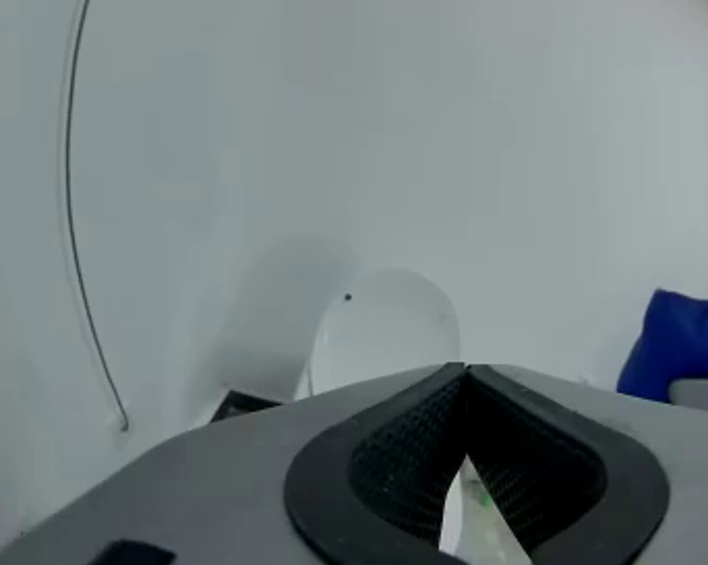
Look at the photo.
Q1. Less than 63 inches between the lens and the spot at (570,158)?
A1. yep

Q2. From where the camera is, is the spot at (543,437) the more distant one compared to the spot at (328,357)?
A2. nope

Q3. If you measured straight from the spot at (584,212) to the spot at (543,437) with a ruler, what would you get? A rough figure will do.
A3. 49 inches

